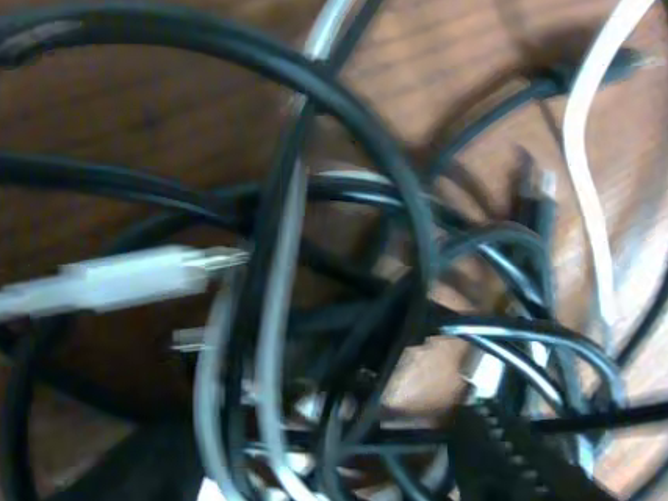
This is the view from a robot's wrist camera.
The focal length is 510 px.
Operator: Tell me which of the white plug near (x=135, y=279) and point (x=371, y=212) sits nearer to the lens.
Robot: white plug near (x=135, y=279)
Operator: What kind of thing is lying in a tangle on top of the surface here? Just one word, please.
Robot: Cables
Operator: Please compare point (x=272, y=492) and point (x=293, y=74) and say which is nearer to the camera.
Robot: point (x=293, y=74)
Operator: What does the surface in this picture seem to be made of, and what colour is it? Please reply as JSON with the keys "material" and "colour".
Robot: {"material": "wood", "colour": "brown"}
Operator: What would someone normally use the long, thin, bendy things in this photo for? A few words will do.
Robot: Connecting or charging electronic devices
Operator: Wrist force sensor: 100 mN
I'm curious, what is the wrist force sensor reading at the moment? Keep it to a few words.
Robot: 100 mN
